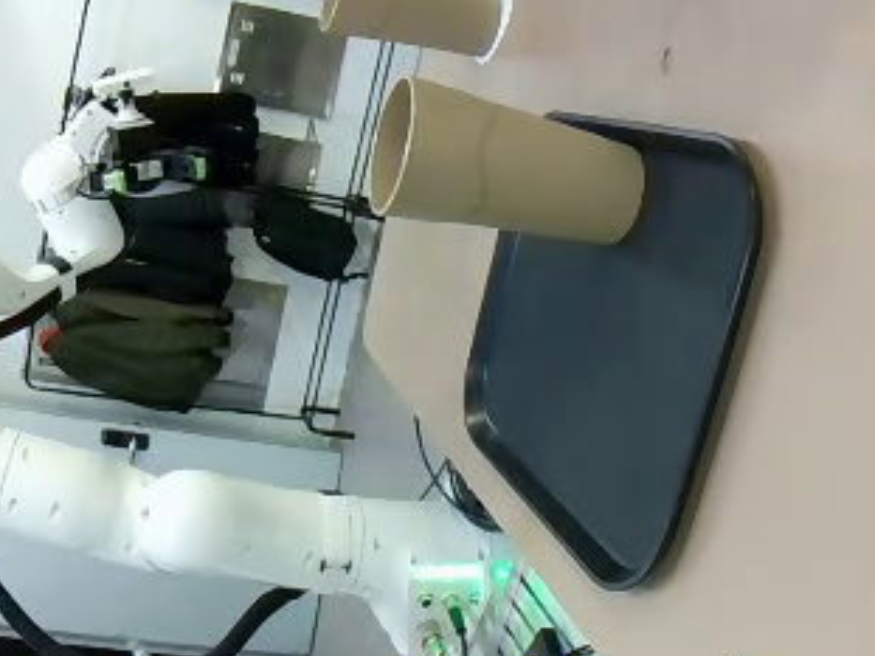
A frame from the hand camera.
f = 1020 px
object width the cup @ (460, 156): 7 cm
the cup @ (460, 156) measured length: 17 cm
